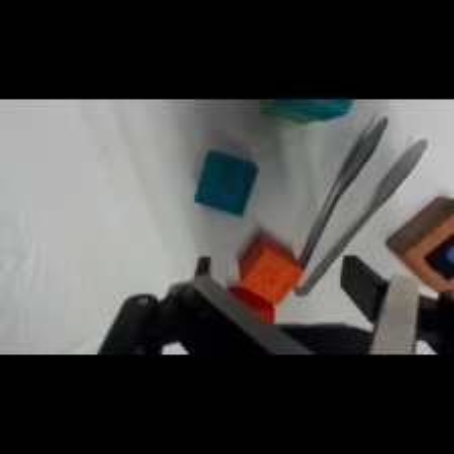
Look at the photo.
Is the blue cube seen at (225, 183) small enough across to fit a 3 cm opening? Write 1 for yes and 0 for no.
0

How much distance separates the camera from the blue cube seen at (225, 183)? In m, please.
I'd estimate 0.258 m.

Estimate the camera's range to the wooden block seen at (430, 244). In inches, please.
11.1 in, roughly.

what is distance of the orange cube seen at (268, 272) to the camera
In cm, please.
Estimated at 28.8 cm.

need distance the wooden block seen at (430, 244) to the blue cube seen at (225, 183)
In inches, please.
My estimate is 9.7 in.

